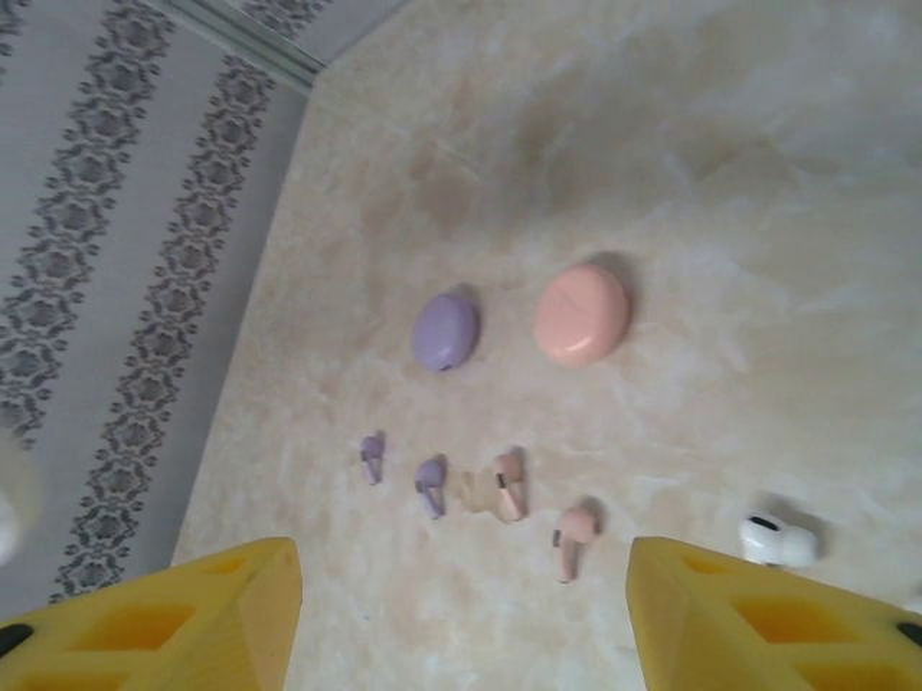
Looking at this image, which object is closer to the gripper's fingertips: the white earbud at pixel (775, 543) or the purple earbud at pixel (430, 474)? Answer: the white earbud
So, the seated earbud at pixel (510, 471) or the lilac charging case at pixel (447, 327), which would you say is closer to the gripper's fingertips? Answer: the seated earbud
